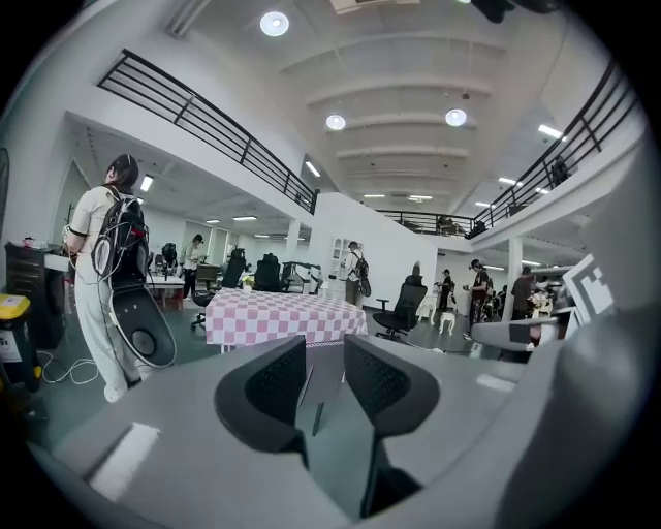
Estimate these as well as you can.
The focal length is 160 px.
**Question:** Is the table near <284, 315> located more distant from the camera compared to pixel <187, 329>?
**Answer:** No.

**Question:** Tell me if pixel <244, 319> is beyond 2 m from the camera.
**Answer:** No.

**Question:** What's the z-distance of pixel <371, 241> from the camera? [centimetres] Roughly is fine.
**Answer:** 429 cm.

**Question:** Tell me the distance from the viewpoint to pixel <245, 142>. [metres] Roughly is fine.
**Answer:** 2.59 m.

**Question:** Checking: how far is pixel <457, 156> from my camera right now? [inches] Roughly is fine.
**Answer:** 157 in.

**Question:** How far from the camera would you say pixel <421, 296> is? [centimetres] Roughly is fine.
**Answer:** 204 cm.

